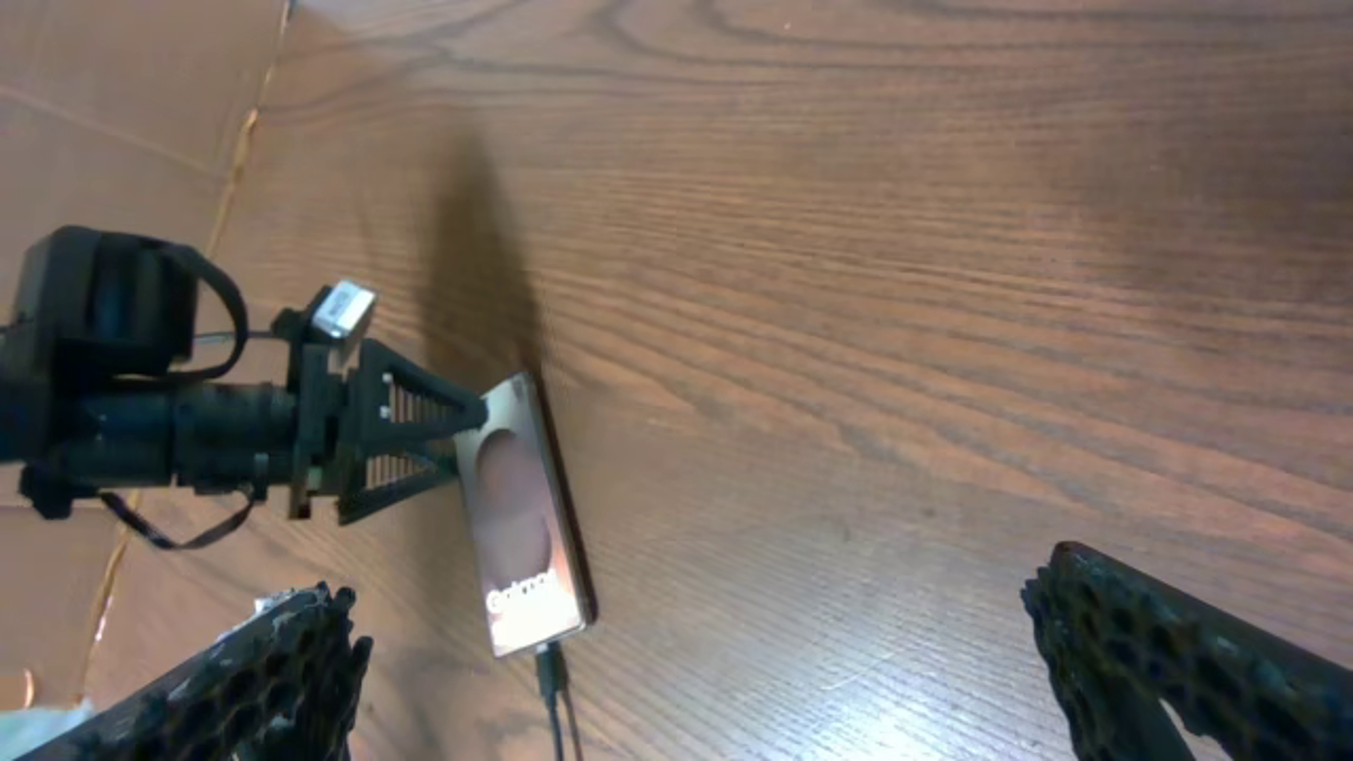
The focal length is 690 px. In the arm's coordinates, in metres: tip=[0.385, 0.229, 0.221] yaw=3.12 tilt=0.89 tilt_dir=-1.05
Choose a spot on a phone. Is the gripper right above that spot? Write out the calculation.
Phone: at (533, 584)
Going straight down, the gripper lands at: (974, 605)
Offset right in the image ~ -0.236 m
Offset up in the image ~ 0.008 m
Image right, in the arm's axes = (cos(yaw), sin(yaw)) = (cos(3.12), sin(3.12)) = (-1.000, 0.022)
Image up, in the arm's axes = (-sin(yaw), cos(yaw)) = (-0.022, -1.000)
Move = offset right * image right + offset up * image up = -0.236 * (-1.000, 0.022) + 0.008 * (-0.022, -1.000) = (0.236, -0.013) m
New position = tip + move = (0.385, 0.229) + (0.236, -0.013) = (0.621, 0.216) m
Distance to move = sqrt(0.236**2 + (-0.013)**2) = 0.236 m
Lined up (within 0.02 m)? 0.236 >= 0.02, so no
